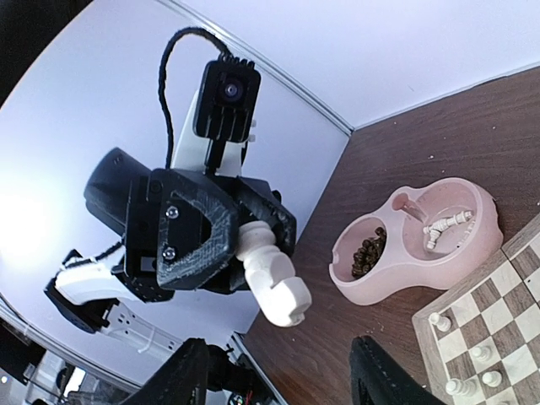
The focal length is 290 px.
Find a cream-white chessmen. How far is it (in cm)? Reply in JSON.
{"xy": [282, 294], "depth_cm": 8.4}
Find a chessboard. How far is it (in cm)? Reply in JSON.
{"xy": [492, 308], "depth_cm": 23.0}
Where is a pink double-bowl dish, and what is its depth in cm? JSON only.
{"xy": [406, 265], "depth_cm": 35.2}
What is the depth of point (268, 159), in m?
0.819
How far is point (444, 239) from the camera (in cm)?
36.1
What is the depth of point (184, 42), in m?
0.732
